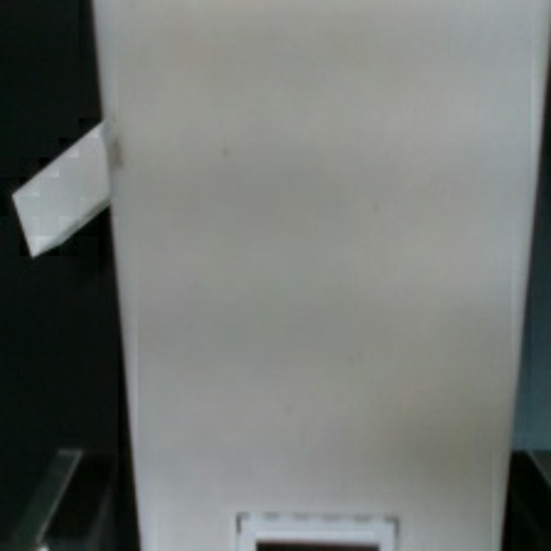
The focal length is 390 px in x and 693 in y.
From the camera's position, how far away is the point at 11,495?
0.246 m

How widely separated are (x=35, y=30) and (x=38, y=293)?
0.085m

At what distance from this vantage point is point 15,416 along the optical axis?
0.241 m

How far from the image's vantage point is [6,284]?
232 millimetres

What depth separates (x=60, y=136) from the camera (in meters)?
0.224

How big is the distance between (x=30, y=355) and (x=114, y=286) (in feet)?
0.188

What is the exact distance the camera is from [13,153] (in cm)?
22.4

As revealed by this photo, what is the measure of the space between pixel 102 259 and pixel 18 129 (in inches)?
2.42

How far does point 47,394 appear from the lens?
9.43 inches

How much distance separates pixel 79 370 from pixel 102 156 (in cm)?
8.3

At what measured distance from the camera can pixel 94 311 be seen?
23.5 cm

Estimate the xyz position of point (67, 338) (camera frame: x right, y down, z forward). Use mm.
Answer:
(-128, 23, 236)

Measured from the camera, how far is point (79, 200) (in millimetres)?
202

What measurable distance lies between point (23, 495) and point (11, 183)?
0.111 m

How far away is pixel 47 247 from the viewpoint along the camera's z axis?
20.5 centimetres

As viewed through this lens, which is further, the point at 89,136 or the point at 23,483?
the point at 23,483

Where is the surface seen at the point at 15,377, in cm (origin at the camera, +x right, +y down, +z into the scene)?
(-16.1, 3.7, 23.8)

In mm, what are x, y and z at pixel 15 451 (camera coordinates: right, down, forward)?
(-165, 63, 243)

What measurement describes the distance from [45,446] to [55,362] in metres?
0.032

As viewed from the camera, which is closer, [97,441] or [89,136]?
[89,136]
